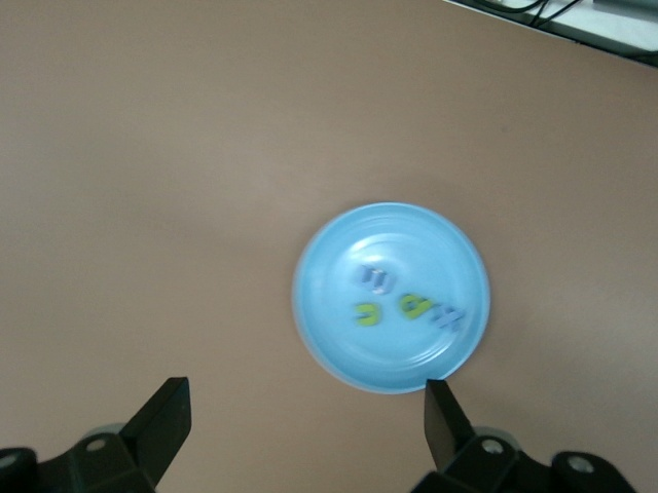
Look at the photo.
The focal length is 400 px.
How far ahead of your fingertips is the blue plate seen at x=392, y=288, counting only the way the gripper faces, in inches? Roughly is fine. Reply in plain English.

The blue plate seen at x=392, y=288 lies ahead of the gripper tips, along the gripper axis, by 11 in.

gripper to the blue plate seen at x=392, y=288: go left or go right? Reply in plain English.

The lateral correction needed for the blue plate seen at x=392, y=288 is to the right.

